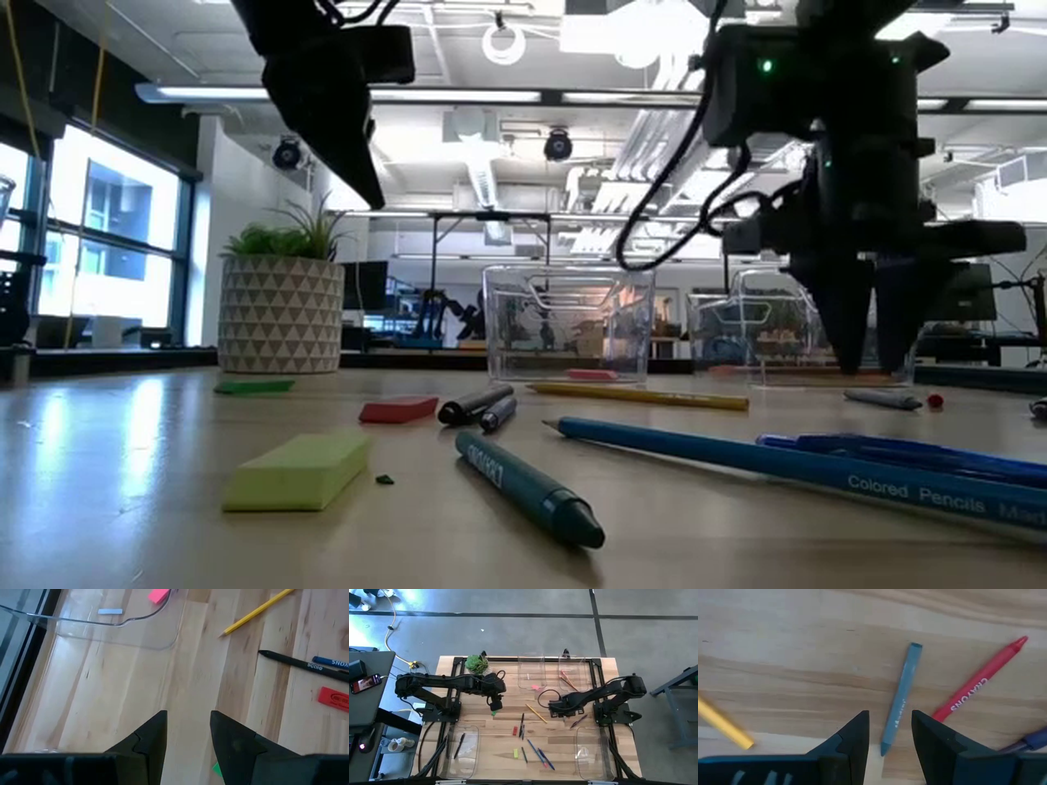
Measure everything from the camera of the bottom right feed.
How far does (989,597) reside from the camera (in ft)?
0.38

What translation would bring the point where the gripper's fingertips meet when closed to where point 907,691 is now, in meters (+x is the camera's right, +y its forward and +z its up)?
(0.013, 0.021, 0.016)

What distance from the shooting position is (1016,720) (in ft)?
0.46

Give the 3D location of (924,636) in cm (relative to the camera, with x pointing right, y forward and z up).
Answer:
(3.4, 12.1, 3.6)

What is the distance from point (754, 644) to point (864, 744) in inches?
4.04

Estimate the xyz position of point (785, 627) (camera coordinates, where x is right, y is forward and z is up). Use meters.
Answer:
(-0.060, 0.117, 0.040)

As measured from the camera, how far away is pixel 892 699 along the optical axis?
13.3 cm

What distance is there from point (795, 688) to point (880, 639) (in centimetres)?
7.1

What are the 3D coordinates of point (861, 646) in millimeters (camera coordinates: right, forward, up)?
(-10, 122, 29)

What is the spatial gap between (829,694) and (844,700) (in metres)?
0.01

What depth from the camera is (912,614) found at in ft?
0.38

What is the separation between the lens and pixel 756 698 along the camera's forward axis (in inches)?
5.13

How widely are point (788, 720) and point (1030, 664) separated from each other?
0.18 metres

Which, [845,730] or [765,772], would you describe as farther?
[845,730]

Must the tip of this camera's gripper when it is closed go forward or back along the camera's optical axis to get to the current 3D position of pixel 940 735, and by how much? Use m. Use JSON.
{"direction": "back", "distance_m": 0.037}

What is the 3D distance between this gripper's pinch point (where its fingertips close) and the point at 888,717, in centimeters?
2.8

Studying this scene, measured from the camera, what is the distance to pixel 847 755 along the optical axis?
0.182 ft

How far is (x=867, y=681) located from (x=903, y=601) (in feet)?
0.19

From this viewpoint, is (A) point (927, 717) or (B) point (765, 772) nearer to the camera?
(B) point (765, 772)

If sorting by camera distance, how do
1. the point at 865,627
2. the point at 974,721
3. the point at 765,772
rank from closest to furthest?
the point at 765,772, the point at 865,627, the point at 974,721

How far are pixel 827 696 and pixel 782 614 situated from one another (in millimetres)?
62

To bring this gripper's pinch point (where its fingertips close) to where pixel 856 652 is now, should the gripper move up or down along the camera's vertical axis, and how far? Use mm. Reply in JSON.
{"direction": "up", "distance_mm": 44}

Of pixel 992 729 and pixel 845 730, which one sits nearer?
pixel 845 730

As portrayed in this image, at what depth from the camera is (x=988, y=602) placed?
116 mm

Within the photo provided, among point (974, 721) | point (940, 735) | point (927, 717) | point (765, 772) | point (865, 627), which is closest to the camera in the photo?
point (765, 772)

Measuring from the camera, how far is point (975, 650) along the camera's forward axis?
12.5 cm

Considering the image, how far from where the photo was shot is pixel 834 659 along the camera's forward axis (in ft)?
0.41
